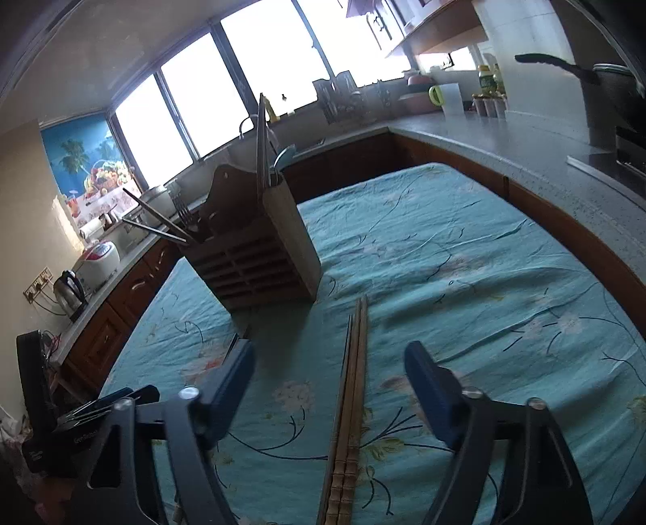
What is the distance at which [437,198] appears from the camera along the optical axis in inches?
15.17

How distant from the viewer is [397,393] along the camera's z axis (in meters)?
0.17

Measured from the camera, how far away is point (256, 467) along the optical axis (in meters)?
0.15

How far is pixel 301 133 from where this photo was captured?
1.51 metres

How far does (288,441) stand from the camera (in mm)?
166

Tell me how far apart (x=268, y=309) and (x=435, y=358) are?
21.3 cm

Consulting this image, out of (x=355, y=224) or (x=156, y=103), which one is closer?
(x=355, y=224)

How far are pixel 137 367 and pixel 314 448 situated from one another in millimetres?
361

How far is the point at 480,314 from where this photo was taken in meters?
0.19

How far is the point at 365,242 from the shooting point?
0.35 metres

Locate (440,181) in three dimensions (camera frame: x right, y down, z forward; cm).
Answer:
(22.0, -18.8, 43.1)

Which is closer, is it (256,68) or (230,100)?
(256,68)

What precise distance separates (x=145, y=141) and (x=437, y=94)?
2.40 metres

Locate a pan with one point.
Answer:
(605, 81)

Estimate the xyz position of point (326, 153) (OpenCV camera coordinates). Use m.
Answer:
(-0.008, -0.624, 1.147)

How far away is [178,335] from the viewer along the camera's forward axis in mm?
348

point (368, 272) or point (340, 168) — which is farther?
point (340, 168)

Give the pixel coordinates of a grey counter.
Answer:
[525, 145]

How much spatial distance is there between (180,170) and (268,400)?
233.1 cm
